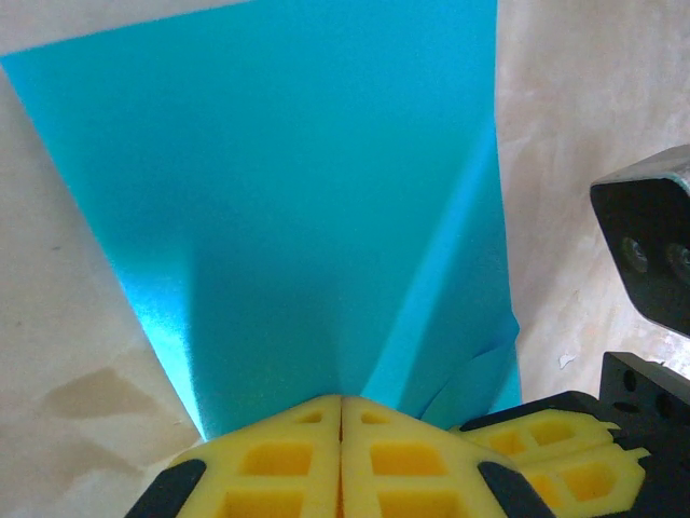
**Question:** Say the depth of the surface at (505, 257).
**Answer:** Roughly 12.9 centimeters from the viewpoint.

**Question:** Say the depth of the surface at (402, 203).
**Answer:** Roughly 9.5 centimeters from the viewpoint.

**Question:** Say the depth of the surface at (604, 346).
**Answer:** Roughly 20.8 centimeters from the viewpoint.

**Question:** Say the depth of the surface at (535, 242).
**Answer:** Roughly 14.0 centimeters from the viewpoint.

**Question:** Say the depth of the surface at (148, 106).
**Answer:** Roughly 5.8 centimeters from the viewpoint.

**Question:** Say the depth of the surface at (148, 376).
**Answer:** Roughly 6.6 centimeters from the viewpoint.

